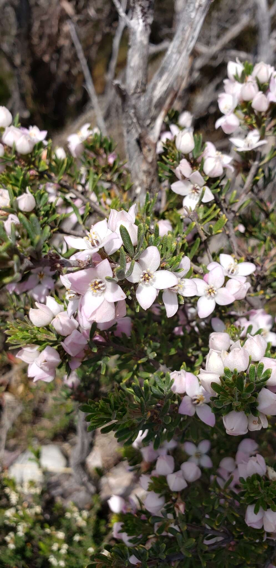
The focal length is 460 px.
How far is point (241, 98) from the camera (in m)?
0.220
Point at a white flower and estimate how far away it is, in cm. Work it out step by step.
Location: (150, 277)
Edge pixels: (149, 307), (151, 246)
Span in pixels = sqrt((151 - 149)^2 + (307 - 246)^2) = 61 px
Actual span ≈ 2.2 cm
Depth = focal length * actual span / span in pixels = 460 * 2.2 / 61 = 16.6 cm
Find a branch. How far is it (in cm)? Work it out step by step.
Location: (87, 78)
Edge pixels: (69, 20), (104, 134)
Span in pixels = sqrt((104 - 69)^2 + (134 - 20)^2) = 119 px
Actual span ≈ 11.0 cm
Depth = focal length * actual span / span in pixels = 460 * 11.0 / 119 = 42.5 cm
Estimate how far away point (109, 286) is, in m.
0.159
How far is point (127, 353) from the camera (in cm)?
20.6
